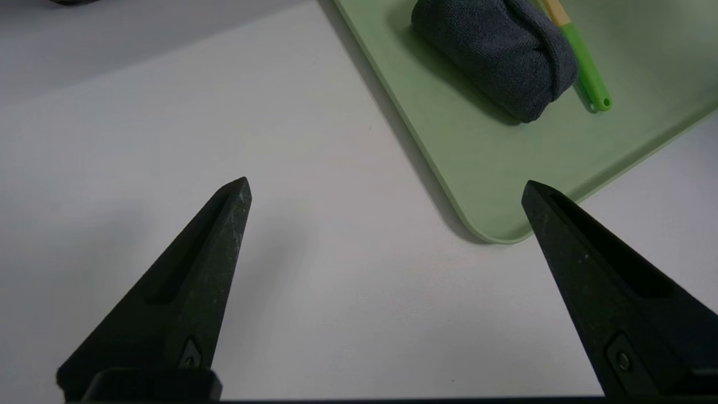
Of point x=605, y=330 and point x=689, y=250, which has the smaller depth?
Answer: point x=605, y=330
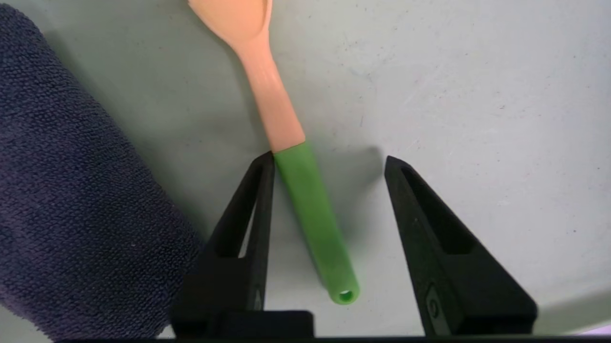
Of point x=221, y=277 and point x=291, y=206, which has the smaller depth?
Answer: point x=221, y=277
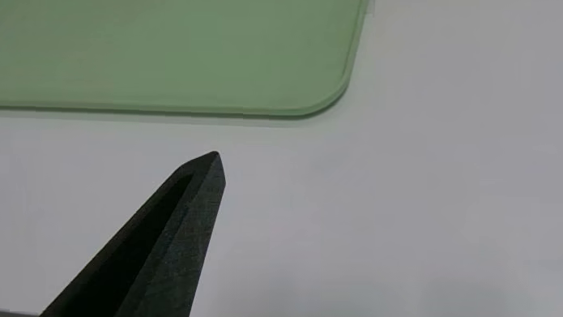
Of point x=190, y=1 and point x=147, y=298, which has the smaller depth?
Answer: point x=147, y=298
